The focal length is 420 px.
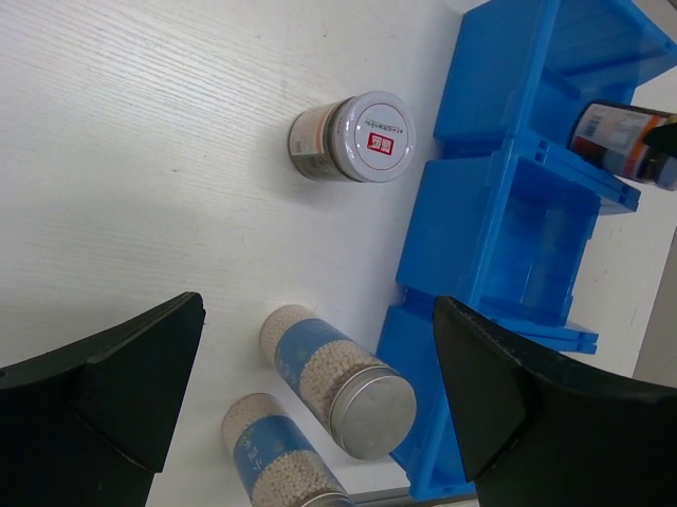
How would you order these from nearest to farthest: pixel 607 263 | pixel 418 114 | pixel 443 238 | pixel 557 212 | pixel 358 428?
pixel 358 428
pixel 443 238
pixel 418 114
pixel 557 212
pixel 607 263

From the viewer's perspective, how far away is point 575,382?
70 mm

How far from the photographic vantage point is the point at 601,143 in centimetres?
38.6

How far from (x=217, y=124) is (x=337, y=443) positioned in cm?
24.5

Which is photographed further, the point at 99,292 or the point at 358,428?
the point at 99,292

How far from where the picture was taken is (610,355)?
664 millimetres

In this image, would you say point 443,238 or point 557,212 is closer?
point 443,238

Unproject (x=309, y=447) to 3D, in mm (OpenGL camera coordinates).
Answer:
(-16, -145, -314)

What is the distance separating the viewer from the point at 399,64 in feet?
1.268

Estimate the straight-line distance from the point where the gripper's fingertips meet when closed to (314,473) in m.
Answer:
0.183

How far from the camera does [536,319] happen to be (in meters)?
0.420

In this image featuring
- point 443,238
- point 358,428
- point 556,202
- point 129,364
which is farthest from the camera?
point 556,202

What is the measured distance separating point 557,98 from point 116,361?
1.810 ft

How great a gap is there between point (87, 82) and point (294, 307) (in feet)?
0.754

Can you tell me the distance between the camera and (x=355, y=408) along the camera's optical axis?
0.244m

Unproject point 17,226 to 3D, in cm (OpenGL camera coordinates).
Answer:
(-20.8, 2.1, -27.3)

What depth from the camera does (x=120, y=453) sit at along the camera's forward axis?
3.73 inches

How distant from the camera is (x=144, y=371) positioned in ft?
0.350

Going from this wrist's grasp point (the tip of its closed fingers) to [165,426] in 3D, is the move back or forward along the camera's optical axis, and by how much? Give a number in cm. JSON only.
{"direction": "back", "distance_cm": 2.9}

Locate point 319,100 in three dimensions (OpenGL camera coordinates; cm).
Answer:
(-0.9, 13.5, -35.7)

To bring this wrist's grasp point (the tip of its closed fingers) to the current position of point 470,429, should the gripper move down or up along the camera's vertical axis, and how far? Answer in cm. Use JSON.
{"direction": "down", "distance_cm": 2.9}

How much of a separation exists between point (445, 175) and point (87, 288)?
0.313m

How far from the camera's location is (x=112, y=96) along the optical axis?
0.285 metres

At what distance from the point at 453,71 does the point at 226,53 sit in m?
0.221

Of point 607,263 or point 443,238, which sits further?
point 607,263

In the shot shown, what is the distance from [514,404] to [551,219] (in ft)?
1.614

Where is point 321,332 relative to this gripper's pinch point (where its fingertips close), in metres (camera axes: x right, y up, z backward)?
(-0.002, -0.040, -0.167)
